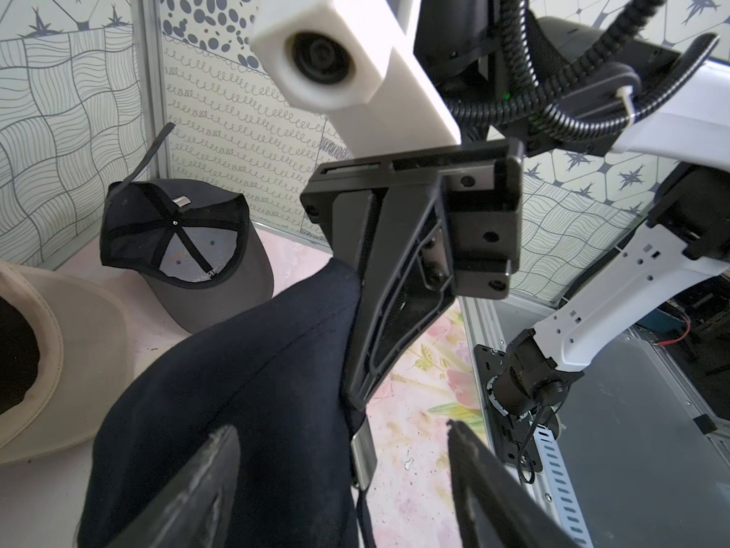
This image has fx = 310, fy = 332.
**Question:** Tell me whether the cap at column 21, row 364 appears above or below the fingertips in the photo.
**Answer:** In the photo, the cap at column 21, row 364 is above the fingertips.

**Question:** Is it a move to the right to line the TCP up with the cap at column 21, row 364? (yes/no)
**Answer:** no

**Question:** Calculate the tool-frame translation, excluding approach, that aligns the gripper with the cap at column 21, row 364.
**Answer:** The gripper should go 353 mm left and 154 mm down.

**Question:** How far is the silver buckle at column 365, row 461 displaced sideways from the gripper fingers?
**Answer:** Should be 9 mm right.

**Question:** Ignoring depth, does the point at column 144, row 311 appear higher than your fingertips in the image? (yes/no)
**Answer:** Yes.

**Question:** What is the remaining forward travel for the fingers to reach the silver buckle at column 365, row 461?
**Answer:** Still 11 mm.

